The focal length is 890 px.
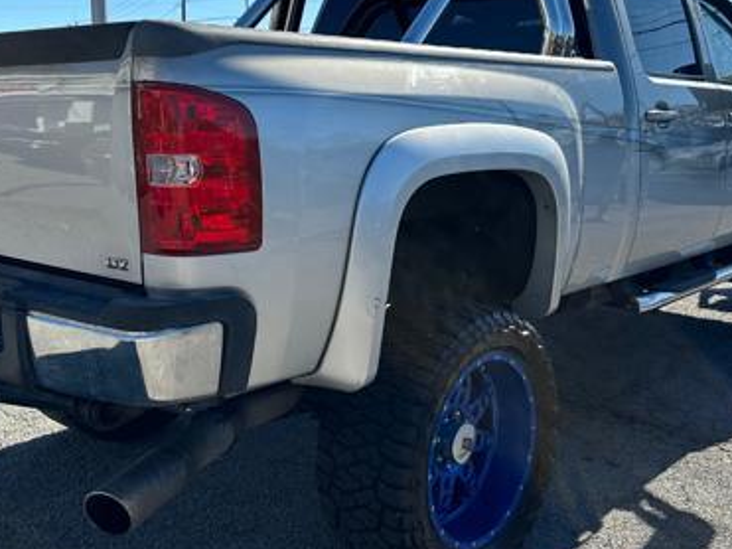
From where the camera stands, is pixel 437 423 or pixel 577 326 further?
pixel 577 326

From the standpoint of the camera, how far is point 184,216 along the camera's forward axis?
1.98 m

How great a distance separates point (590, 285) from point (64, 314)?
2.07m

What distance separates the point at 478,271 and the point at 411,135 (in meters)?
0.88

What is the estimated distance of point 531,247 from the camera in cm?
304

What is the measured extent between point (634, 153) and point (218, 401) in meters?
2.03

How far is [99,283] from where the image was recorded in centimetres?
219

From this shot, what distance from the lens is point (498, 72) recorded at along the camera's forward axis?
2.73 m

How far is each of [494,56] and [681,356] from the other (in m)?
3.07

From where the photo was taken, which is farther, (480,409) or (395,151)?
(480,409)

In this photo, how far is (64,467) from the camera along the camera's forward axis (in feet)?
11.7

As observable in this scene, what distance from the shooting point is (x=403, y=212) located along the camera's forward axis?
254 cm

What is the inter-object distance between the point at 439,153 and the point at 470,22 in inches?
72.0

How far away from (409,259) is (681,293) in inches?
63.0

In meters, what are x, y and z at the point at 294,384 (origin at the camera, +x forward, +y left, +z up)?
(2.44, 0.19, -0.30)

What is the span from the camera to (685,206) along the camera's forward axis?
3862 millimetres

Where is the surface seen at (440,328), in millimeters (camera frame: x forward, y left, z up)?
(2587, -217, -155)

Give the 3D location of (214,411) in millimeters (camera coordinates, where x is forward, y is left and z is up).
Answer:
(2330, 393, -353)

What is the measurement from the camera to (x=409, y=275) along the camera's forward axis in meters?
2.78

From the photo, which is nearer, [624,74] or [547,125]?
[547,125]

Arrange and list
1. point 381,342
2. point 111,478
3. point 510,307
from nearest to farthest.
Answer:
point 111,478
point 381,342
point 510,307

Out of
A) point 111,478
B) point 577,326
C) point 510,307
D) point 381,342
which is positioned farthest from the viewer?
point 577,326

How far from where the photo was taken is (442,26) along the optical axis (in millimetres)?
4056
